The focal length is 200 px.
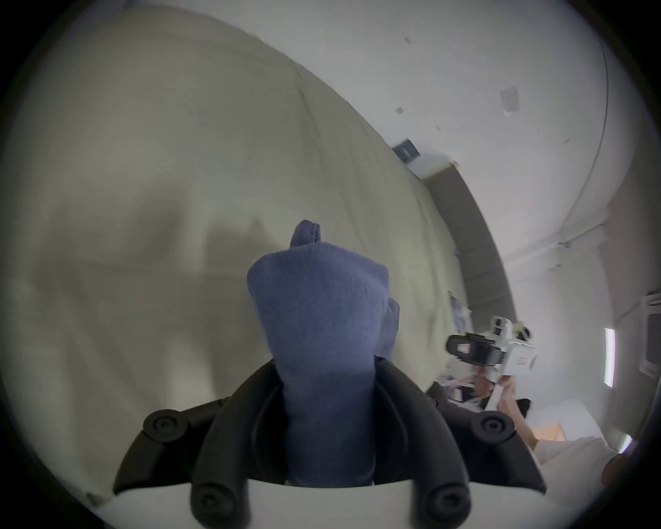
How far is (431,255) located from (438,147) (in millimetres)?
994

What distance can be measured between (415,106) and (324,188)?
3.456 feet

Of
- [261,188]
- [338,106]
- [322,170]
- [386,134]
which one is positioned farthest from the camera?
[386,134]

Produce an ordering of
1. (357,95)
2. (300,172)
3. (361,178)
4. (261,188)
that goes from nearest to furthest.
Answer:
1. (261,188)
2. (300,172)
3. (361,178)
4. (357,95)

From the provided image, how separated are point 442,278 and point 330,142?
58.3 cm

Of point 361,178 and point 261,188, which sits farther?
point 361,178

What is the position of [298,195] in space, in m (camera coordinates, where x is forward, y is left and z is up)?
(0.242, 0.042, 0.090)

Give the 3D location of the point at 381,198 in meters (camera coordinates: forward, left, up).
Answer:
(0.446, -0.122, 0.161)

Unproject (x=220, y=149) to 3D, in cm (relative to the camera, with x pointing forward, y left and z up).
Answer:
(17.5, 12.5, 13.2)

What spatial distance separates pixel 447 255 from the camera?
847mm

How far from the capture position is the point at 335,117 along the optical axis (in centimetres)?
47.6

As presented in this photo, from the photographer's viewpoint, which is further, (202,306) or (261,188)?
(261,188)

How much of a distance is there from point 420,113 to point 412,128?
0.401ft

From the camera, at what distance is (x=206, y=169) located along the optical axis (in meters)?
0.15

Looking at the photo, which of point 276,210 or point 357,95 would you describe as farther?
point 357,95

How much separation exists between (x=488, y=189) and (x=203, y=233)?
2.26 meters

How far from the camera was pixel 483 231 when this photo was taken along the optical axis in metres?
0.98

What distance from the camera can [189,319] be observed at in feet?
0.38

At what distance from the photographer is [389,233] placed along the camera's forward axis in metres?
0.40

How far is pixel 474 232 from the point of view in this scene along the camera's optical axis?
101.7 centimetres

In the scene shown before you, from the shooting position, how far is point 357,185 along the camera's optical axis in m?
0.38

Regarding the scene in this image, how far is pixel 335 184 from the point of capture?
1.042 feet

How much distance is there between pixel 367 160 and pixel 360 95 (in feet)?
2.09
